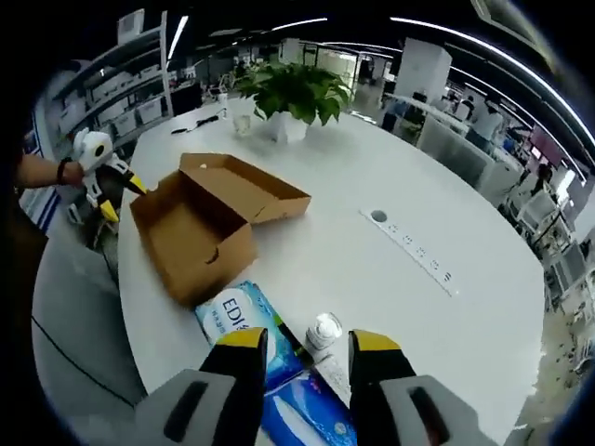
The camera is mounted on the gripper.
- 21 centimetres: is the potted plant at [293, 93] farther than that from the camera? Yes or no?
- yes
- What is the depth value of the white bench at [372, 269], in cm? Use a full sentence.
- The white bench at [372, 269] lies at roughly 34.6 centimetres from the camera.
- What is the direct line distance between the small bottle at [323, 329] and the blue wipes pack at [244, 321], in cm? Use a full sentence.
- The small bottle at [323, 329] and the blue wipes pack at [244, 321] sit about 10.3 centimetres from each other.
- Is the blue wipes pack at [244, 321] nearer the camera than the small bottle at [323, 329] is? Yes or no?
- no
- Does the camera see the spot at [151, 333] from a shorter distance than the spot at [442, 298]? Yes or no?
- yes
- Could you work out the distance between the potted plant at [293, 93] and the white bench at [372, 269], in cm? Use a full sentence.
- As the crow flies, the potted plant at [293, 93] to the white bench at [372, 269] is 54.4 centimetres.
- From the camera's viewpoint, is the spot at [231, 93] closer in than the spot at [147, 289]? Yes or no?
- no
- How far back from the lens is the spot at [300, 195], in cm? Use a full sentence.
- From the viewpoint of this photo, the spot at [300, 195] is 40.2 centimetres away.
